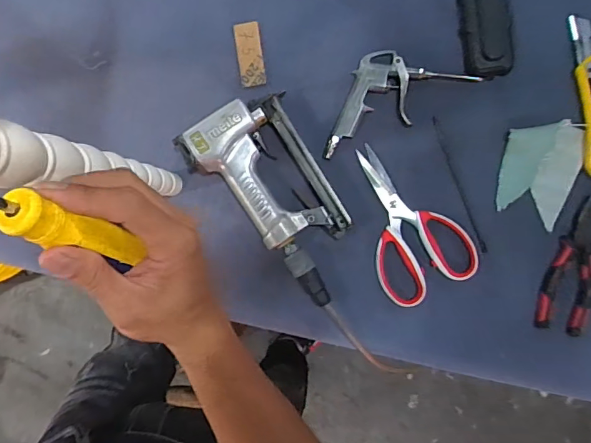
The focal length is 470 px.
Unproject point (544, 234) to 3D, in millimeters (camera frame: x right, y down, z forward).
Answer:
(284, 15, 534)

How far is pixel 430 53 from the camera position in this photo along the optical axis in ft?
1.732

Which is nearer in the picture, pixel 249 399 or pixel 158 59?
pixel 249 399

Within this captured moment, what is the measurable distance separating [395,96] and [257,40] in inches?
7.04

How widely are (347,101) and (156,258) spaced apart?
345 millimetres

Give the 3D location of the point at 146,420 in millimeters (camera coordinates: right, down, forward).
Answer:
(-181, 243, 570)

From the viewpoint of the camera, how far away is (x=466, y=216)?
21.30 inches

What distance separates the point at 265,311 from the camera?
1.942ft

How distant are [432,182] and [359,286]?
0.493ft

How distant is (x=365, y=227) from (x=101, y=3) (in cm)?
42.9

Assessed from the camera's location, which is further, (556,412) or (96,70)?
(556,412)

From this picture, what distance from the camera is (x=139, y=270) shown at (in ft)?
0.945

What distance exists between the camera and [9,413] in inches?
55.06

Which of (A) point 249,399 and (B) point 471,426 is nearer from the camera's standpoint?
(A) point 249,399

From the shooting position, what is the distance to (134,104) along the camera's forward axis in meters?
0.583

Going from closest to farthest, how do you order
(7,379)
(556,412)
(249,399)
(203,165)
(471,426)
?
(249,399) → (203,165) → (556,412) → (471,426) → (7,379)

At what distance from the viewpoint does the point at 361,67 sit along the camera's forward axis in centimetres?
54.8

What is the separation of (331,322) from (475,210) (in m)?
0.220

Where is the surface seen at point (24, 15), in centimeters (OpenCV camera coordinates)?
(-34.4, -26.1, 59.4)

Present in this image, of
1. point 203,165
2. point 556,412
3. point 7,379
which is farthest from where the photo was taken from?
point 7,379

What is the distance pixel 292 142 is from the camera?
1.784 ft

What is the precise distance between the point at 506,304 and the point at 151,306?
40.0 centimetres

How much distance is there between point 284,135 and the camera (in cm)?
54.7
